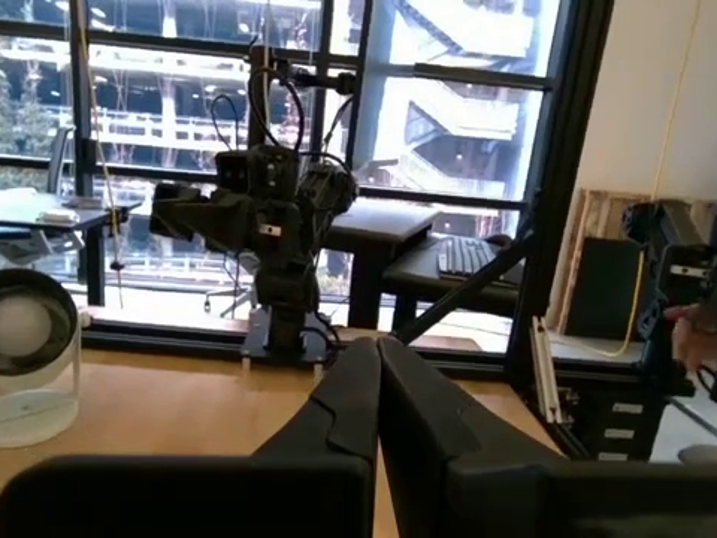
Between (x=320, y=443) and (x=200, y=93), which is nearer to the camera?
(x=320, y=443)

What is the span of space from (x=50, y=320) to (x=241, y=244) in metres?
0.260

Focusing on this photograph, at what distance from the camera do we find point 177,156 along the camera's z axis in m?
2.740

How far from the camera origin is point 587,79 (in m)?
0.666

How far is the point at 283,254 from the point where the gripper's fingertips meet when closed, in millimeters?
455

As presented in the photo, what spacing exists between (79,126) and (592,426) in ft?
9.474

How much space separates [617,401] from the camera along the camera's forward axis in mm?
786

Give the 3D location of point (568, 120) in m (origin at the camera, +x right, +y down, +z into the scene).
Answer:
(0.287, -0.204, 0.686)

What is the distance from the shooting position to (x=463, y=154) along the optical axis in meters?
2.892

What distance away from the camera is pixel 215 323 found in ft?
2.680

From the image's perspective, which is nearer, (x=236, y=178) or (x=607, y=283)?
(x=236, y=178)

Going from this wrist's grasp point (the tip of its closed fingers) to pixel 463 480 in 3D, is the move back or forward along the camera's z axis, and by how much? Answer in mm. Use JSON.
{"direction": "back", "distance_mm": 53}

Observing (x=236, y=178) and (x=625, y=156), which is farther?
(x=625, y=156)

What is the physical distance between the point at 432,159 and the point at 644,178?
120.0 cm

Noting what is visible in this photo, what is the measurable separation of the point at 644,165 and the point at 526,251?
2556mm

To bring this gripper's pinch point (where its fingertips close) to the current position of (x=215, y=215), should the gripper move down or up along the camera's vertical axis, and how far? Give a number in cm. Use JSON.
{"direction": "up", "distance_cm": 7.5}

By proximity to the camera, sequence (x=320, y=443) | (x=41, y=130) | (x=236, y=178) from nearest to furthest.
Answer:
(x=320, y=443)
(x=236, y=178)
(x=41, y=130)

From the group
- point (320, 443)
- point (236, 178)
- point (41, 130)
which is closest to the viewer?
point (320, 443)

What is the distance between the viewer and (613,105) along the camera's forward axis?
277.2 centimetres

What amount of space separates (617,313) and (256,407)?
10.010 feet

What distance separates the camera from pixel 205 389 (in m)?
0.670

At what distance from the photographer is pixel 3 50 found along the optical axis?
2.525 metres

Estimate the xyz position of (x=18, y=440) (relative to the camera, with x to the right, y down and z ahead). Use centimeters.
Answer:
(-38.4, 19.3, 51.3)

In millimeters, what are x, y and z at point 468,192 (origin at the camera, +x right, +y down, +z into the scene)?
(645, -456, 2930)

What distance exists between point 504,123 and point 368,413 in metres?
3.050

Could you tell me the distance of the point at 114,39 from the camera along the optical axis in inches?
101.67

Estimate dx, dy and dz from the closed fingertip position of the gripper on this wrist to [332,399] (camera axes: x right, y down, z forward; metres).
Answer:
(-0.006, 0.000, -0.036)
